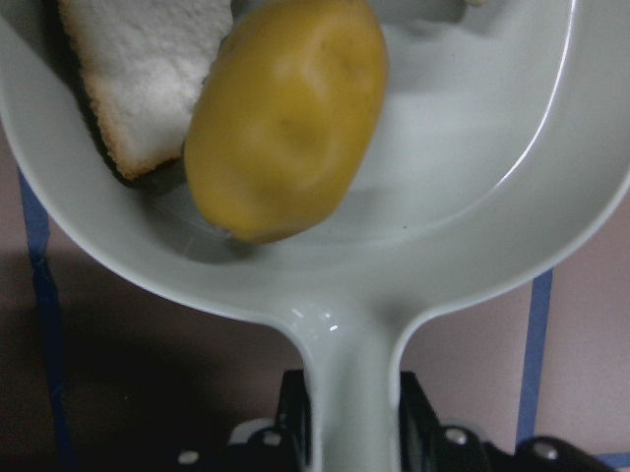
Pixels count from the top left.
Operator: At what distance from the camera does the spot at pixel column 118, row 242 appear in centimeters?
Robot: 15.2 cm
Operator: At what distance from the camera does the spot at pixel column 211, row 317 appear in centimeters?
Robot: 21.9 cm
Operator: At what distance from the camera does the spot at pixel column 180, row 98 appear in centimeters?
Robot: 17.2 cm
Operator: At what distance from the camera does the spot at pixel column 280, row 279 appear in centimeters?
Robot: 17.3 cm
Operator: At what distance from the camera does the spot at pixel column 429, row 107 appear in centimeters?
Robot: 19.5 cm
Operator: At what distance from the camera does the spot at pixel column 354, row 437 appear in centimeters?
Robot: 13.5 cm
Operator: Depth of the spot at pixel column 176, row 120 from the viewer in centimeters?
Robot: 17.4 cm
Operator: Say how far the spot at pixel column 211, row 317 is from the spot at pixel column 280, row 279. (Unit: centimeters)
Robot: 6.3 cm
